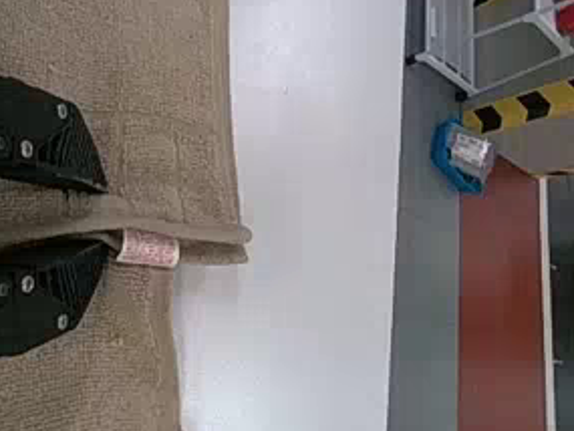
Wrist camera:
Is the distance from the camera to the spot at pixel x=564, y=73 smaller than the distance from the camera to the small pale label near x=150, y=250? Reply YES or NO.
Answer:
NO
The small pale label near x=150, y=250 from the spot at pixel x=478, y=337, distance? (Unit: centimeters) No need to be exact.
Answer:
~206 centimeters
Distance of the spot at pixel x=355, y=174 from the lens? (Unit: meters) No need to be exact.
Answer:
Roughly 0.33 meters.
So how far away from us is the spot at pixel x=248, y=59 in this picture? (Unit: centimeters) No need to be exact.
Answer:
Approximately 28 centimeters.
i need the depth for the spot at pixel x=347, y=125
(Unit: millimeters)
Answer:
Roughly 329 millimeters.
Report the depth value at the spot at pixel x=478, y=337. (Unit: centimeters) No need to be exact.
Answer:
Depth: 198 centimeters.
